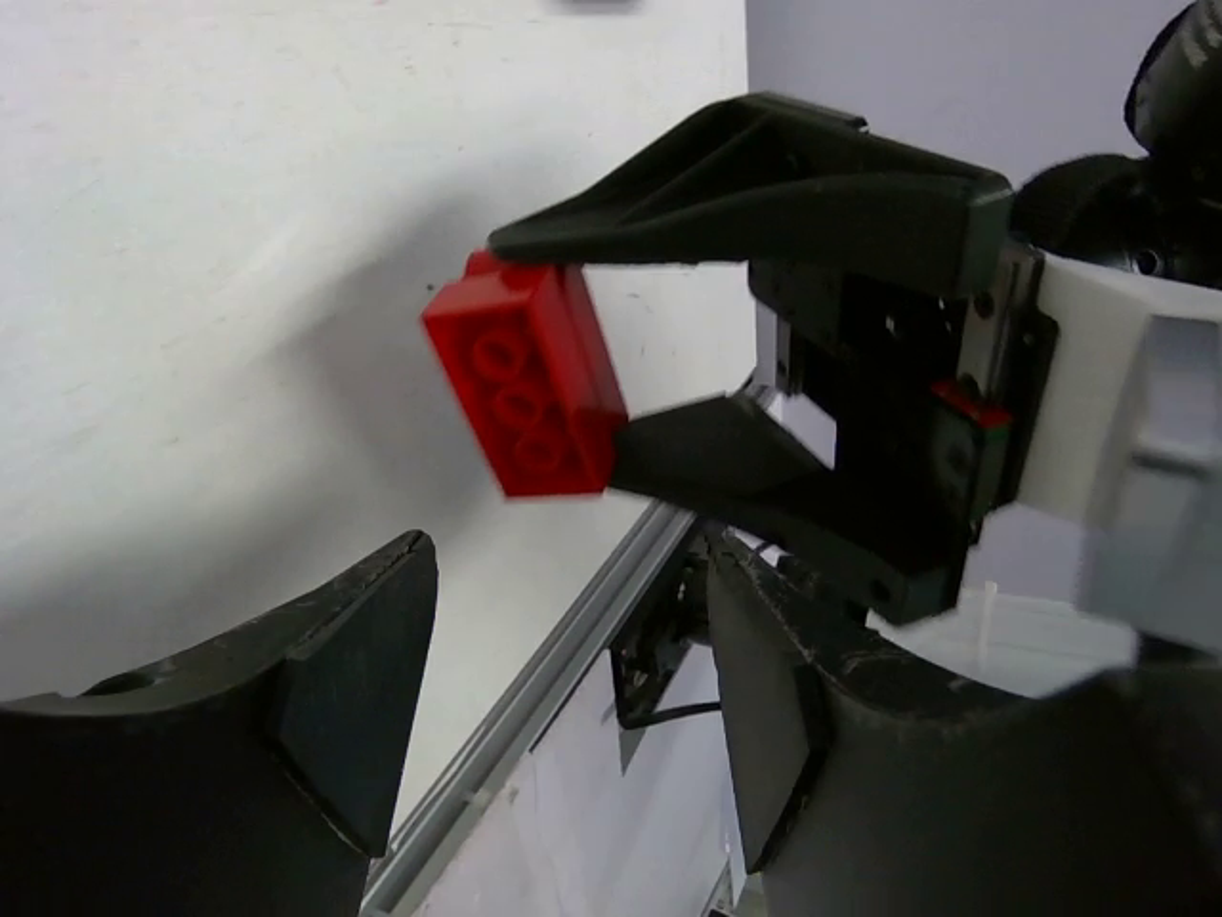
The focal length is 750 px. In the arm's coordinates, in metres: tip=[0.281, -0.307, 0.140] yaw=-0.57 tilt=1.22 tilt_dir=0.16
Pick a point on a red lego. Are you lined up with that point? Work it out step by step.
Red lego: at (516, 333)
Spot straight below the gripper: (166, 485)
Offset right in the picture ≈ 0.036 m
Offset up in the picture ≈ 0.041 m
Picture right, in the arm's axes = (cos(yaw), sin(yaw)) = (cos(-0.57), sin(-0.57)) = (0.842, -0.540)
Picture up, in the arm's axes = (-sin(yaw), cos(yaw)) = (0.540, 0.842)
Move = offset right × picture right + offset up × picture up = 0.036 × (0.842, -0.540) + 0.041 × (0.540, 0.842) = (0.052, 0.015) m
New position = tip + move = (0.281, -0.307) + (0.052, 0.015) = (0.333, -0.292) m
Distance to move = √(0.052² + 0.015²) = 0.054 m
Lined up (within 0.02 m)? 0.054 ≥ 0.02, so no
